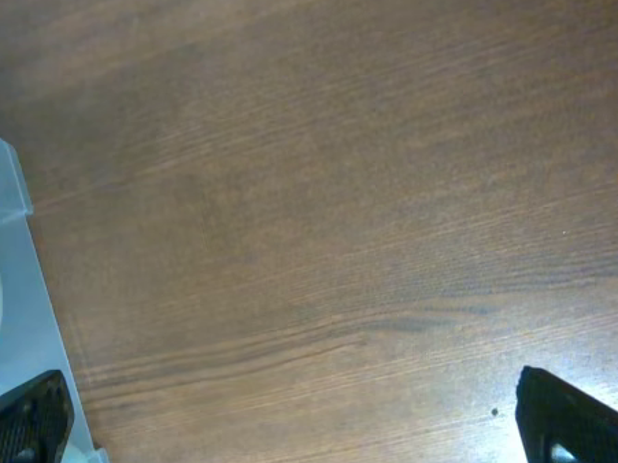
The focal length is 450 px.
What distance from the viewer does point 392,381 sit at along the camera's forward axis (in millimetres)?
337

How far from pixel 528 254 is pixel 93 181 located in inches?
13.75

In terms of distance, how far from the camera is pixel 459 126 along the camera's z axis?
0.35 m

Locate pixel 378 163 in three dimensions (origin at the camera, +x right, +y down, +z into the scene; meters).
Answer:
(0.054, -0.053, 0.349)

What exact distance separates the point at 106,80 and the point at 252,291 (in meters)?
0.22

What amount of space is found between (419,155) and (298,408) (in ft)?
0.71

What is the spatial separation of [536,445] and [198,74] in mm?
352

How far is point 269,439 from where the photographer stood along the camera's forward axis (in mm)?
341

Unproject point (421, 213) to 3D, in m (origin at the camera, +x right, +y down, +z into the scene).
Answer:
(0.085, -0.014, 0.344)

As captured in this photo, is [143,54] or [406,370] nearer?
[406,370]

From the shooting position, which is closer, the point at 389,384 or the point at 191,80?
the point at 389,384

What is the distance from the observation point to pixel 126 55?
37.0 centimetres

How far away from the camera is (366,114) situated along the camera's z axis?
1.154ft

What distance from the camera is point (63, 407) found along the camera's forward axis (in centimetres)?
9.1

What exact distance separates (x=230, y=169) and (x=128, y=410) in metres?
0.21

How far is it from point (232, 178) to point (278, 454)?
0.22 metres

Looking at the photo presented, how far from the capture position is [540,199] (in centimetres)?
33.9

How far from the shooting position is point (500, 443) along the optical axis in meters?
0.33

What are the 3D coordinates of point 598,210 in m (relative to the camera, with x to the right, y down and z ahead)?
(0.211, -0.016, 0.335)

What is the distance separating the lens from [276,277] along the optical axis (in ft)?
1.14
